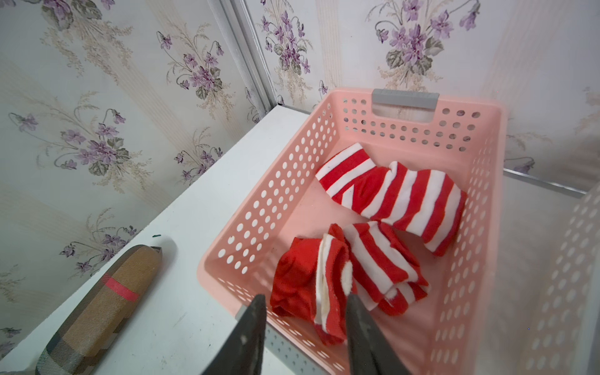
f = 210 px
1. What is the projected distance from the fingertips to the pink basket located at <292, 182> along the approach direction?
20.0 cm
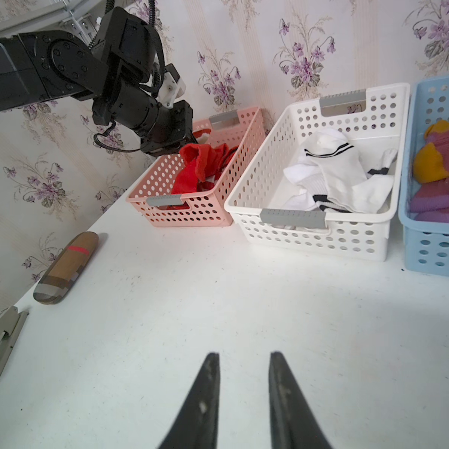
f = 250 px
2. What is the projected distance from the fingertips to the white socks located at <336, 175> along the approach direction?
27.2 cm
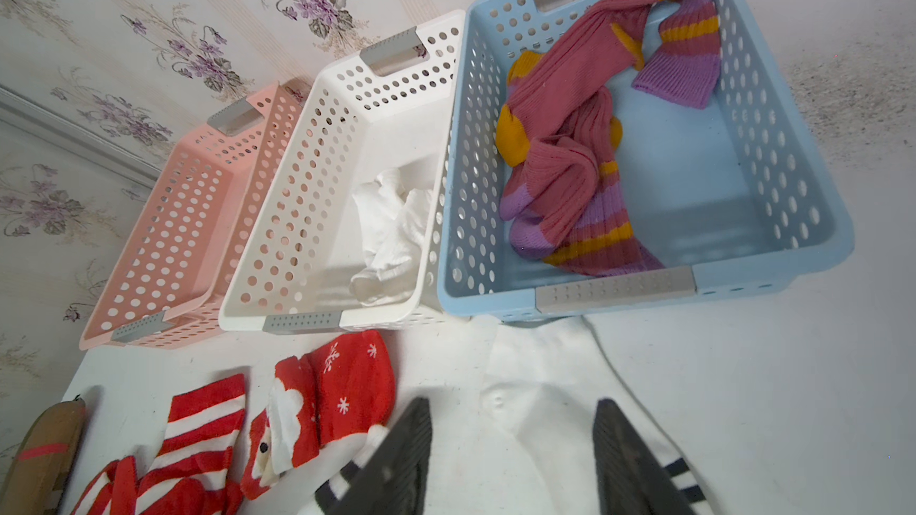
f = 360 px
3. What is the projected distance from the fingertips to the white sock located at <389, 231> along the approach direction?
23.9 cm
